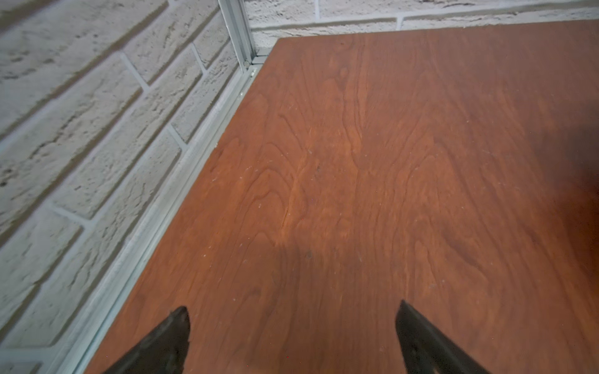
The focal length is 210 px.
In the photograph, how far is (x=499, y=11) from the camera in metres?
0.333

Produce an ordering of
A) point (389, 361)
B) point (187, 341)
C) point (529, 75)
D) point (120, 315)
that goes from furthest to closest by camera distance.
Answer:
point (529, 75)
point (120, 315)
point (389, 361)
point (187, 341)

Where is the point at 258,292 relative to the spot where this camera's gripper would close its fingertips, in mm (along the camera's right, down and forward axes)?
(-30, 28, 83)

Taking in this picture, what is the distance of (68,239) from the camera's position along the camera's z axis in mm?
211

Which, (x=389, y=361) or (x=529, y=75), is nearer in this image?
(x=389, y=361)

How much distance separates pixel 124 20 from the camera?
0.230 m

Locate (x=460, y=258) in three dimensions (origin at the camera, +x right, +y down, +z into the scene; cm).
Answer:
(12.9, 4.8, 16.4)

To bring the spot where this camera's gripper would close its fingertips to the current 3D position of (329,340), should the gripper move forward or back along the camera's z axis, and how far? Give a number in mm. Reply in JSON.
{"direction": "forward", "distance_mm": 57}

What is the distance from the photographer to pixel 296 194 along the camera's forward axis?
22.2 cm

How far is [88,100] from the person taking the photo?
0.691 ft

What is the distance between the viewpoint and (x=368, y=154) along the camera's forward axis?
0.767 feet

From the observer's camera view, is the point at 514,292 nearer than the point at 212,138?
Yes

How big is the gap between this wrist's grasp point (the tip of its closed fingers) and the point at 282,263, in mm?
94

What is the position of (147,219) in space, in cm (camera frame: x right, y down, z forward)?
(-20.3, 3.4, 28.9)

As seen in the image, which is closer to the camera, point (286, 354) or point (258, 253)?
point (286, 354)

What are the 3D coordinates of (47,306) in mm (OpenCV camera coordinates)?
(-240, 103, 203)

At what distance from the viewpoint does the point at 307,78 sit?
1.101 feet

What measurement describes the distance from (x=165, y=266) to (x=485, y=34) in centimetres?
51.1

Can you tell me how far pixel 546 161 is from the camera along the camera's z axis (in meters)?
0.194

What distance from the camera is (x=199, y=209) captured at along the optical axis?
0.235m

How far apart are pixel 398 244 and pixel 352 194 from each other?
59 millimetres

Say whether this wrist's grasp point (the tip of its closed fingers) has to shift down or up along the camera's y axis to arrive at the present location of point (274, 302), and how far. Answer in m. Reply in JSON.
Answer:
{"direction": "down", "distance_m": 0.032}

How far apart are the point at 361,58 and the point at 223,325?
1.251 feet

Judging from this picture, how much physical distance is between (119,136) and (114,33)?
10.0 centimetres

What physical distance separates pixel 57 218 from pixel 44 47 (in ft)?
0.462

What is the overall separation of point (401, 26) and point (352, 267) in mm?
410

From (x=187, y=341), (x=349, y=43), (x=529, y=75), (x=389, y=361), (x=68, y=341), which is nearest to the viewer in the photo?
(x=187, y=341)
